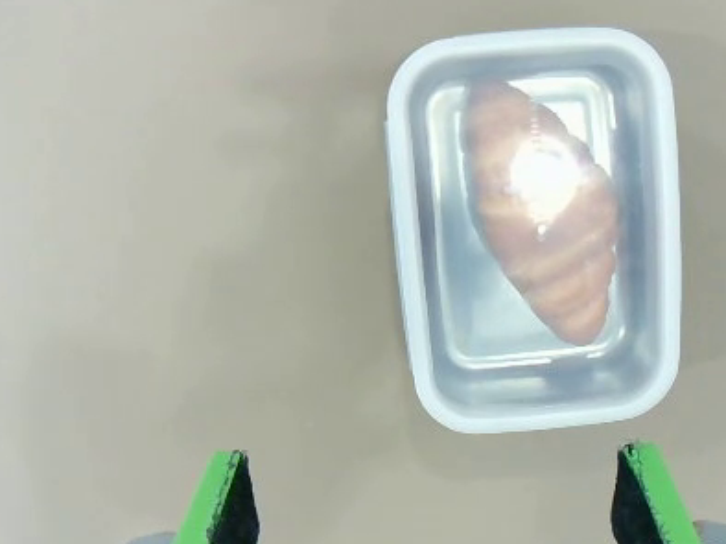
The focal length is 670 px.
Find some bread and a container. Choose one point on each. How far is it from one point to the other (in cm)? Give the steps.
Bread: at (546, 205), depth: about 31.5 cm
Container: at (492, 371), depth: about 38.6 cm
Difference across the image: about 9.1 cm
Depth difference = 38.6 - 31.5 = 7.1 cm
Distance = sqrt(difference across the image^2 + depth difference^2) = sqrt(9.1^2 + 7.1^2) = 11.5 cm
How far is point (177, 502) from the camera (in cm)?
42.0
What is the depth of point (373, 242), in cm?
37.2
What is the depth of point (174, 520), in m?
0.424
